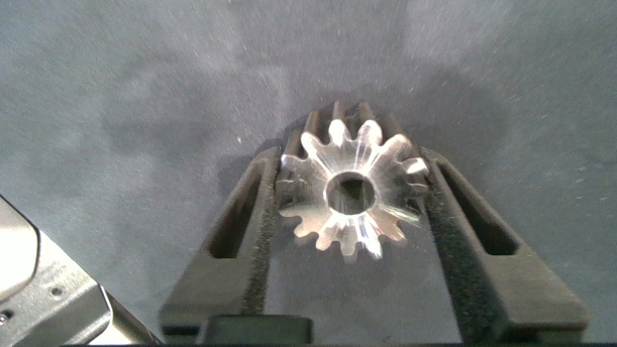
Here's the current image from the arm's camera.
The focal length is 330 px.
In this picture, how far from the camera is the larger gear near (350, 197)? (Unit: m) 0.107 m
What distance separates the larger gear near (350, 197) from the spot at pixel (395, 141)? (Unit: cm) 2.3 cm
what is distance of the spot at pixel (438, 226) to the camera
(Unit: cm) 9.7 cm
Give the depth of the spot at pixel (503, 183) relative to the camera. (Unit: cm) 13.1 cm
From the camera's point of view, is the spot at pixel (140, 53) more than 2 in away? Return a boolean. true
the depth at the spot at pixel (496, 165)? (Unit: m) 0.128 m
